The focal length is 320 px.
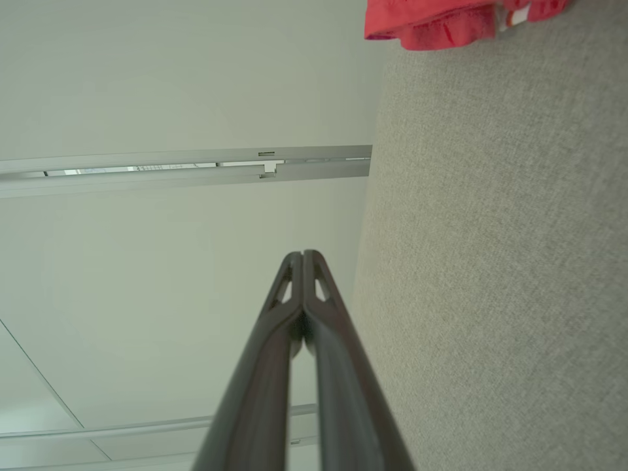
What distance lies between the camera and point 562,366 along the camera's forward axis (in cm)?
14.8

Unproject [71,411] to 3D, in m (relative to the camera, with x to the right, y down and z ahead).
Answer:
(-0.798, 0.582, 0.979)

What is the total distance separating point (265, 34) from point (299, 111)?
137 millimetres

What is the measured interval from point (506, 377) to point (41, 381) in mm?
1215

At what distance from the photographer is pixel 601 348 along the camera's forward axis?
0.131m

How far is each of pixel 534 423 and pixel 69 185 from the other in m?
0.769

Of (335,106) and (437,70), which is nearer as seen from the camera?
(437,70)

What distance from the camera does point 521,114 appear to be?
15.9 cm

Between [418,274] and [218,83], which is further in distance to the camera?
[218,83]

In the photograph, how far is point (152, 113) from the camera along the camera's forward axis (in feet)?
1.817

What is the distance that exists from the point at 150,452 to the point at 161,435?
156 millimetres

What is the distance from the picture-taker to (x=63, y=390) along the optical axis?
92.2 cm

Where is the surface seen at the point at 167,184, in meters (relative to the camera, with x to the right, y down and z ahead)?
(-0.296, -0.104, 0.629)

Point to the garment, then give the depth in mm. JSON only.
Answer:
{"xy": [450, 23], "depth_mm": 165}

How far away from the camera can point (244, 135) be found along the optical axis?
59.9 cm

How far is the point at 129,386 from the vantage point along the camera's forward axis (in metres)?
0.953

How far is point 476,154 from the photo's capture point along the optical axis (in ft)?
0.628

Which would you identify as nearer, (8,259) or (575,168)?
(575,168)
